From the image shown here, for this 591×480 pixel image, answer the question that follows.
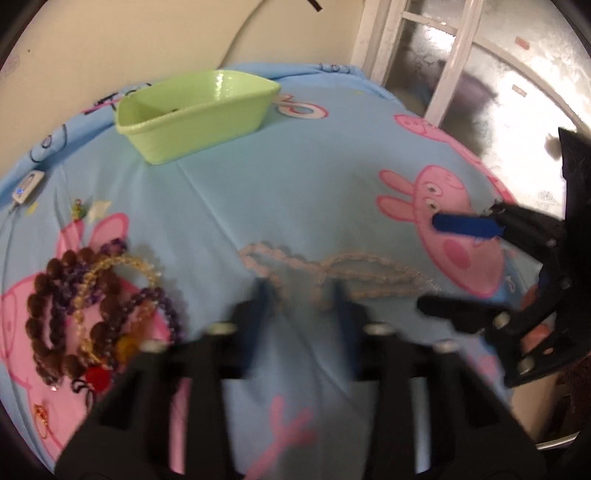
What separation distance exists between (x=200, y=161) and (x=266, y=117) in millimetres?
119

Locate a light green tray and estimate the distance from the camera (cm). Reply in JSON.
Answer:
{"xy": [196, 111], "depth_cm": 15.7}

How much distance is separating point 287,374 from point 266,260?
69 mm

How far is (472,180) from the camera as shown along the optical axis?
0.255 meters

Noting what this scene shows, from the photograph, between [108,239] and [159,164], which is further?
[159,164]

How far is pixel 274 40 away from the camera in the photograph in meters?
0.325

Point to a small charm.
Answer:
[78,209]

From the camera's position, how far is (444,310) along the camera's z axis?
9.5cm

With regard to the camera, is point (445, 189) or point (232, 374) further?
point (445, 189)

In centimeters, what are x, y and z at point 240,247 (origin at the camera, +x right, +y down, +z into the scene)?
(-3.6, 0.7, 14.2)

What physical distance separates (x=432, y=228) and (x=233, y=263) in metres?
0.166

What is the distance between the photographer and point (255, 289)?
12.0 cm

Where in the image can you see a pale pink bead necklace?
(332,268)

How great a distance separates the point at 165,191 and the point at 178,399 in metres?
0.152

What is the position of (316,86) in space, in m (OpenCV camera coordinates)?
(0.036, -0.293, 0.379)

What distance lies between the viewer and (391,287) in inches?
5.42

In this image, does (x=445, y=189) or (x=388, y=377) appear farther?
(x=445, y=189)

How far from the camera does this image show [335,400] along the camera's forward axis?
9.3 centimetres

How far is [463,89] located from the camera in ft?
1.082

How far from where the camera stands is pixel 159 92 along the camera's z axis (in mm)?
227

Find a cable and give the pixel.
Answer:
(28,185)
